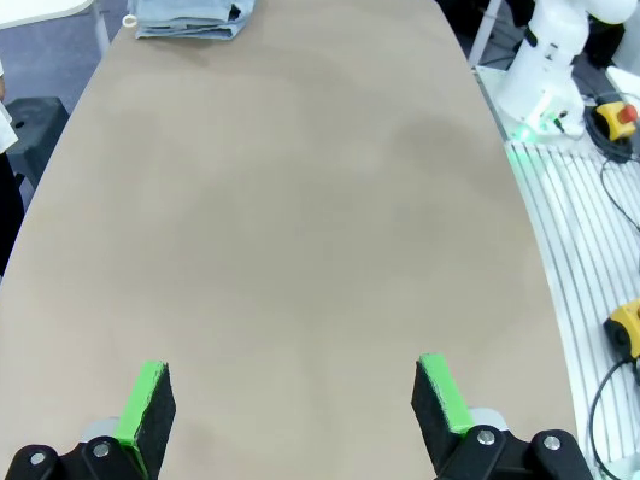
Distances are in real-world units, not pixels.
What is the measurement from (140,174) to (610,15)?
74.4cm

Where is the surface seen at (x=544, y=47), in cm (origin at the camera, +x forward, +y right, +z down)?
(67.0, 41.1, -34.7)

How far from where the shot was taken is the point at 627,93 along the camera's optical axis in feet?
3.027

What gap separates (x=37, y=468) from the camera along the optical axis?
72 mm

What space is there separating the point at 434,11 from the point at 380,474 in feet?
2.621

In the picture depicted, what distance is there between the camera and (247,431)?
335 millimetres

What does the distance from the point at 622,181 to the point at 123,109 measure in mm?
943

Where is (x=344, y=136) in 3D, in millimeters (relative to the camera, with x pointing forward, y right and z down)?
(533, 31, -128)

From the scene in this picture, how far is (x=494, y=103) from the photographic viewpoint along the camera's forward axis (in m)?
0.818

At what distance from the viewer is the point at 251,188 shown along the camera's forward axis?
1.553 feet

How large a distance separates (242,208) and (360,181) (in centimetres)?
13.7

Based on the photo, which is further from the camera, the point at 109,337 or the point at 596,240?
the point at 596,240

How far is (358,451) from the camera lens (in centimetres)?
33.4

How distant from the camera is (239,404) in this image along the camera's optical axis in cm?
34.7

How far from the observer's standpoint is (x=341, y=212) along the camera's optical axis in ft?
1.535

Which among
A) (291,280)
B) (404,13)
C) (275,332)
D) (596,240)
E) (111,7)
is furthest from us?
(111,7)

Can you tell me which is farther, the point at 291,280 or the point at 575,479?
the point at 291,280
